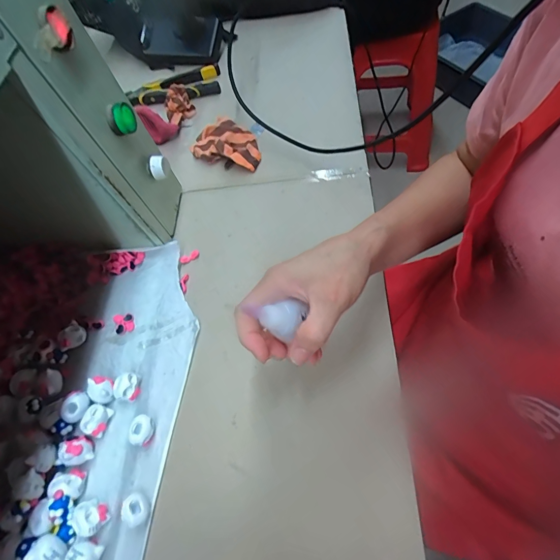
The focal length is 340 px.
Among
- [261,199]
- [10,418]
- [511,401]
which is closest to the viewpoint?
[511,401]

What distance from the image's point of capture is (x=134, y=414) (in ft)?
1.07

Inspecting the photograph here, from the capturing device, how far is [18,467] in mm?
296

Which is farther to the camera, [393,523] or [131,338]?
[131,338]

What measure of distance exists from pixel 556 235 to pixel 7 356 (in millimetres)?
473

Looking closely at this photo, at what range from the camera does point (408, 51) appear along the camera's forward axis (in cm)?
97.1

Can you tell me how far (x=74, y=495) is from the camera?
28.5cm

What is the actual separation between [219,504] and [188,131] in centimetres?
50.1

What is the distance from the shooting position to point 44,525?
10.71 inches

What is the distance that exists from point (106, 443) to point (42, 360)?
0.11 m

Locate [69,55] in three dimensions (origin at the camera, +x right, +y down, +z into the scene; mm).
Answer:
(-168, -179, 274)

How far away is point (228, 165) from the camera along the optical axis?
48.3 cm

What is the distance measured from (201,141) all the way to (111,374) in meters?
0.34

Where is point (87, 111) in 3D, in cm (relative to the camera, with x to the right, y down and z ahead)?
(-16.6, -14.6, 29.6)

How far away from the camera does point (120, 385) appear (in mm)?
321

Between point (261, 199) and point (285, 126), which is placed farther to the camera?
point (285, 126)

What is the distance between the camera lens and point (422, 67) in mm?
1014

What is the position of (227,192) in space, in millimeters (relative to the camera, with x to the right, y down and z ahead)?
(-69, -117, 458)

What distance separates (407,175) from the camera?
1.31 m

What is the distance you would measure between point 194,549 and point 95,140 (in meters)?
0.35

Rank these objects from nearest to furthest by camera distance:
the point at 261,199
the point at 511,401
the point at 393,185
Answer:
the point at 511,401, the point at 261,199, the point at 393,185

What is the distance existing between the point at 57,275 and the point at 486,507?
511 mm

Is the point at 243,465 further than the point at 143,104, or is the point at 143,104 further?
the point at 143,104
